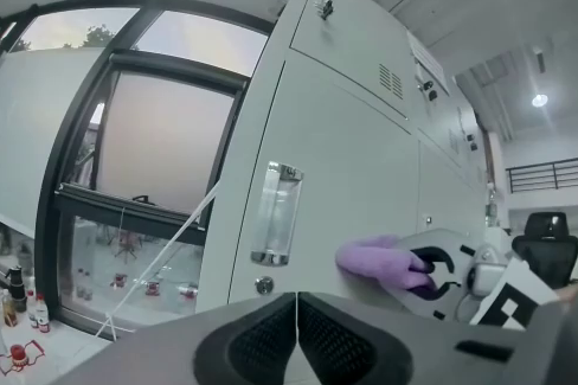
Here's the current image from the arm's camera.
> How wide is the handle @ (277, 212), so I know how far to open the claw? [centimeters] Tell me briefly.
The width of the handle @ (277, 212) is 4.2 centimeters.
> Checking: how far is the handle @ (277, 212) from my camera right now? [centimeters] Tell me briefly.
Measured from the camera, the handle @ (277, 212) is 18.6 centimeters away.
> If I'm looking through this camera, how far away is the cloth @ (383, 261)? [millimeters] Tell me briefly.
From where the picture was taken, the cloth @ (383, 261) is about 160 millimeters away.
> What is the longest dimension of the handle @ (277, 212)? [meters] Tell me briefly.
Taking its longest dimension, the handle @ (277, 212) measures about 0.109 meters.
